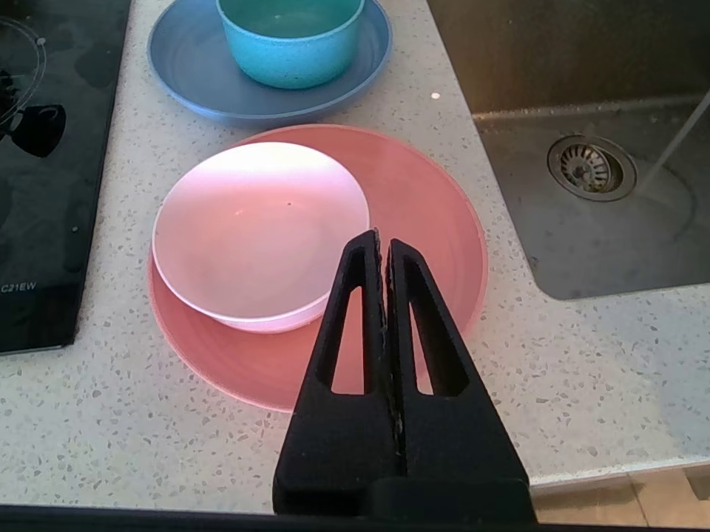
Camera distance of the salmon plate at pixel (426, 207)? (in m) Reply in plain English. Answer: From the lens, the salmon plate at pixel (426, 207) is about 0.324 m away.
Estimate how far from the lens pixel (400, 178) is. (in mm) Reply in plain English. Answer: From the lens, pixel (400, 178) is about 337 mm away.
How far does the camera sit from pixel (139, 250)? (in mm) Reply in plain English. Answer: Pixel (139, 250) has a depth from the camera of 314 mm.
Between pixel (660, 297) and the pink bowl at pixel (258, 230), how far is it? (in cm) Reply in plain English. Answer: From the pink bowl at pixel (258, 230) to pixel (660, 297) it is 25.6 cm.
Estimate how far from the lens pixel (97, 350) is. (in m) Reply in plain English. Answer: The estimated depth of pixel (97, 350) from the camera is 0.280 m.
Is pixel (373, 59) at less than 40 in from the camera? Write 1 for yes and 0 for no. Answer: 1
